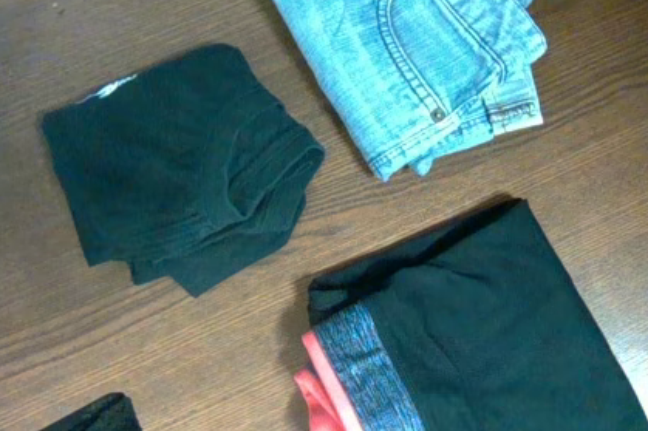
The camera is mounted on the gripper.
1. Which side border of the image, right or left, has more space between it and the black garment at (x=186, y=156)?
Right.
2. Should the camera swing right or left to bring the black garment at (x=186, y=156) toward the centre of the view?
Left.
